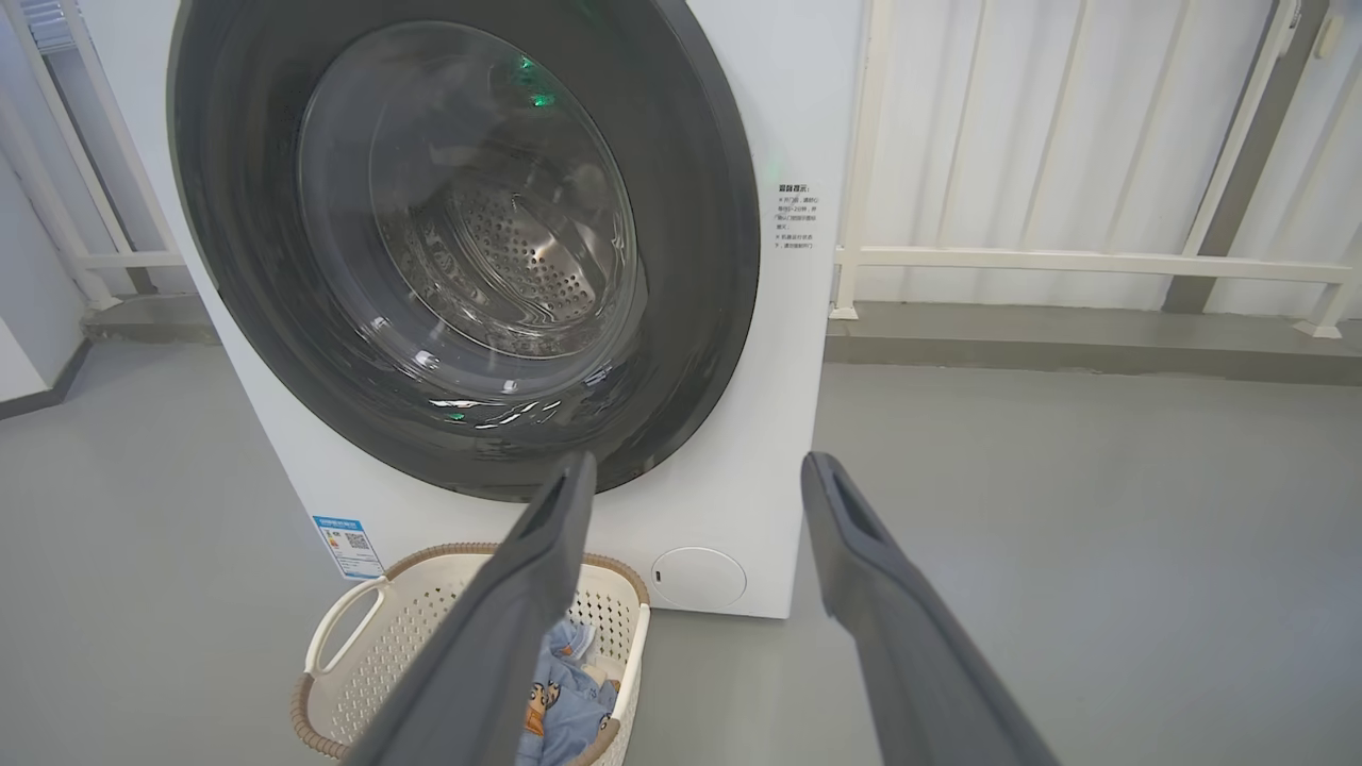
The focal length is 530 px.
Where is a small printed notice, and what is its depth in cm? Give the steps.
Pixel: (796, 203)
Edge pixels: (794, 249), (799, 185)
Size in the image = sqrt((799 - 794)^2 + (249 - 185)^2) = 64 px
Physical size ≈ 4.5 cm
Distance from the camera = focal length * physical size / size in the image = 530 * 4.5 / 64 = 37.3 cm
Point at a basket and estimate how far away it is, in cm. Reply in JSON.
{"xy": [343, 687], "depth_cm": 45.9}
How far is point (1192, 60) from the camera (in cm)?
96.4
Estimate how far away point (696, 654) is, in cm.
58.3
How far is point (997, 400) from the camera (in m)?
1.040
